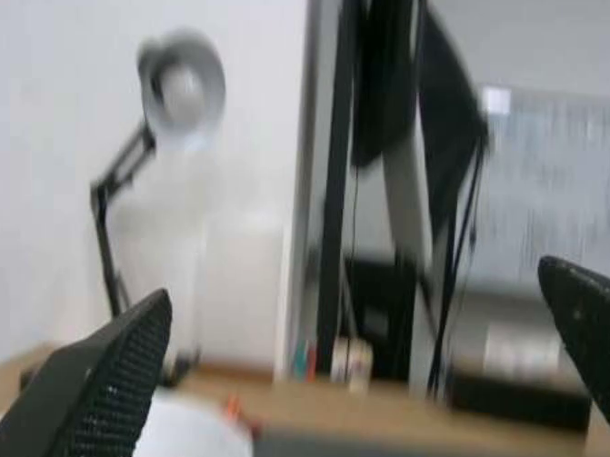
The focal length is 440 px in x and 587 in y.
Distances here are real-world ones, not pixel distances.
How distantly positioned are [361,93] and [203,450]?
3.006 ft

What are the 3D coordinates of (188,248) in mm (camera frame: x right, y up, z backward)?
(-238, -32, -914)

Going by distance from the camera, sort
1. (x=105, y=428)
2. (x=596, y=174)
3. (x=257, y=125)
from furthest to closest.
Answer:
(x=596, y=174), (x=257, y=125), (x=105, y=428)

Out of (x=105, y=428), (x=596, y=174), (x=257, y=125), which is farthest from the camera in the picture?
(x=596, y=174)

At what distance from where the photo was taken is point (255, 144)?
0.90 meters

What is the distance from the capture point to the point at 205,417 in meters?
0.43

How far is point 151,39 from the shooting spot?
0.90 metres

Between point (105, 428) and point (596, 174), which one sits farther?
point (596, 174)

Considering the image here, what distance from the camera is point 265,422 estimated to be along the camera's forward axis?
0.69 meters

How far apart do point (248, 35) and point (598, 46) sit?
109.67 inches

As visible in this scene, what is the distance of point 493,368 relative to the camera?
2.533 ft

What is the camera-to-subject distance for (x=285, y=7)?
893 mm

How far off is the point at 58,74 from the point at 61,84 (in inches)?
0.58

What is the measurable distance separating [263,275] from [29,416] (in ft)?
2.60

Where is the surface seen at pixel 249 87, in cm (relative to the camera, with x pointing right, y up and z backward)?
(-11.0, 21.2, -90.0)

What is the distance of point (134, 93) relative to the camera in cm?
90.6

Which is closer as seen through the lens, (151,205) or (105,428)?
(105,428)

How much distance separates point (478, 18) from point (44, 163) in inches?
106.57

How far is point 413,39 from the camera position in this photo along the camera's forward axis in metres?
1.08

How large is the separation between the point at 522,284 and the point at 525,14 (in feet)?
4.30

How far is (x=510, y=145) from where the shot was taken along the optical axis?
281.0 centimetres

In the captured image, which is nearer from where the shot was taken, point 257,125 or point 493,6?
point 257,125

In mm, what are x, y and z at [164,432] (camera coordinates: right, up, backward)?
(-140, -153, -436)
